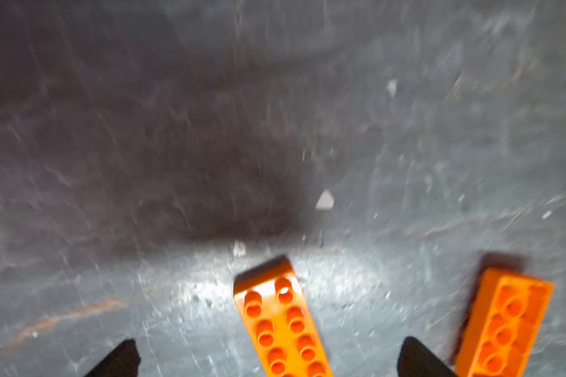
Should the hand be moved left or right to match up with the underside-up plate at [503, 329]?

Right.

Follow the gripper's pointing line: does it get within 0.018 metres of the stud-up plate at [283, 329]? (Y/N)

N.

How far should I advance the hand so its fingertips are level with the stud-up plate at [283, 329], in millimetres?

37 millimetres.

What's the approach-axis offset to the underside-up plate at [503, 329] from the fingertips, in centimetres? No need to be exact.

4 centimetres.

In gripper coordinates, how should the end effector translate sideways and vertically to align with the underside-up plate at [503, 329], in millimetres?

Right: 130 millimetres, down: 43 millimetres.

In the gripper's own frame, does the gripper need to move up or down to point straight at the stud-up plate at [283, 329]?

Down.

